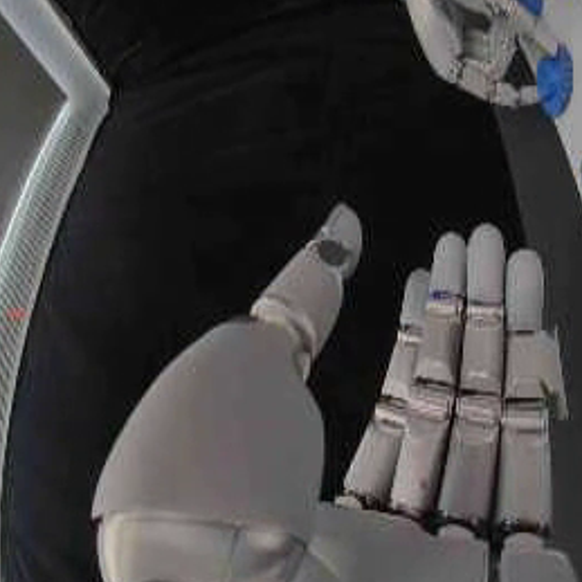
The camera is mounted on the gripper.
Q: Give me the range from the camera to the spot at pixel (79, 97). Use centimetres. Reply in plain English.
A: The spot at pixel (79, 97) lies at roughly 130.1 cm from the camera.
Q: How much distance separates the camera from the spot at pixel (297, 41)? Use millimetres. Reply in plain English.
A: From the viewpoint of this photo, the spot at pixel (297, 41) is 1084 mm away.
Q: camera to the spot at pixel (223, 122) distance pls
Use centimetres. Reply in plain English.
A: Relative to the camera, the spot at pixel (223, 122) sits at a depth of 103.3 cm.
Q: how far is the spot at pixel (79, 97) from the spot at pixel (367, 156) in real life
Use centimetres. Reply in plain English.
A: Between the spot at pixel (367, 156) and the spot at pixel (79, 97), the distance is 152.0 cm.
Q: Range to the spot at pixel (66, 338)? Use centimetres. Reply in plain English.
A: Looking through the camera, the spot at pixel (66, 338) is about 94.5 cm away.
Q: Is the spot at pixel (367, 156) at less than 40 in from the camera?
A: yes
